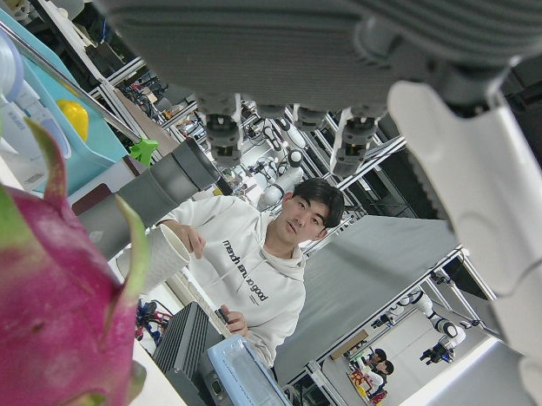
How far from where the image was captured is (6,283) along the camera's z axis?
0.124m

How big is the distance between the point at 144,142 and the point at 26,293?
2.985 feet

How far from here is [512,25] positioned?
0.062 metres

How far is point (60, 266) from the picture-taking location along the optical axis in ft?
0.465

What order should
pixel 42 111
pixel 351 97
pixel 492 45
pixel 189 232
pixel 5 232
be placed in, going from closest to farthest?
pixel 492 45
pixel 351 97
pixel 5 232
pixel 42 111
pixel 189 232

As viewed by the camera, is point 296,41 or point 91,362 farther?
point 91,362

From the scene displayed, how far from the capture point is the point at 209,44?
82 mm

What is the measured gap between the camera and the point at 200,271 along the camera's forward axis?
1.283 metres

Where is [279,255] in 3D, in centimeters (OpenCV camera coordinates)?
(2.8, 18.0, 137.7)

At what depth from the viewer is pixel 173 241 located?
735mm

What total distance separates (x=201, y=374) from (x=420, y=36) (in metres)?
0.502

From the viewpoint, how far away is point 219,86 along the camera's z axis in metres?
0.095

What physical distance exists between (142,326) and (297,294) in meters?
0.845

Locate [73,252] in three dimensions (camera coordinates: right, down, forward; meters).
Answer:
(-0.076, 0.019, 0.155)

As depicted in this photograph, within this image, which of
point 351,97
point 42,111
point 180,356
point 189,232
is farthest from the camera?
point 189,232

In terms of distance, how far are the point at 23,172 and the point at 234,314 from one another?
67.0cm

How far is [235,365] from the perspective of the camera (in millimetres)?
539

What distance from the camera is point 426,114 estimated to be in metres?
0.077

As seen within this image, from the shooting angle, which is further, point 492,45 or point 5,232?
point 5,232

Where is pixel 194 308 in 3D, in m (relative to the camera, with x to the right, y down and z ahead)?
(-0.128, 0.176, 0.671)

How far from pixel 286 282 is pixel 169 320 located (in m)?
0.726

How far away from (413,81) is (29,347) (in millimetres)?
137

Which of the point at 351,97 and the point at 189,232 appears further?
the point at 189,232
